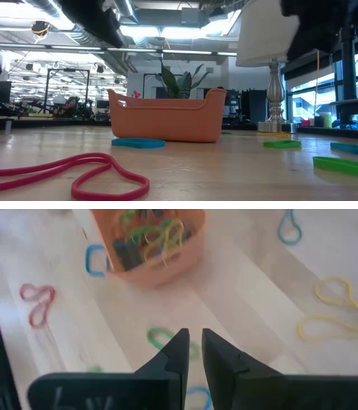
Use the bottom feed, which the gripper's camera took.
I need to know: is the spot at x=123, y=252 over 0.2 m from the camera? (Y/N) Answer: Y
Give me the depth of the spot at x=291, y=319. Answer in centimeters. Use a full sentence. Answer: The spot at x=291, y=319 has a depth from the camera of 23.5 cm.
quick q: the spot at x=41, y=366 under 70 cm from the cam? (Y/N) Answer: Y
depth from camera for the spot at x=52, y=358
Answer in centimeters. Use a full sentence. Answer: The spot at x=52, y=358 appears at a camera distance of 29.6 cm.
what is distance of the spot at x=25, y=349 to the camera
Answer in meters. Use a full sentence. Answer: The spot at x=25, y=349 has a depth from the camera of 0.311 m.
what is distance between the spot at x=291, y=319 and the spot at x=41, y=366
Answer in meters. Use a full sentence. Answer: The distance separating the spot at x=291, y=319 and the spot at x=41, y=366 is roughly 0.384 m.
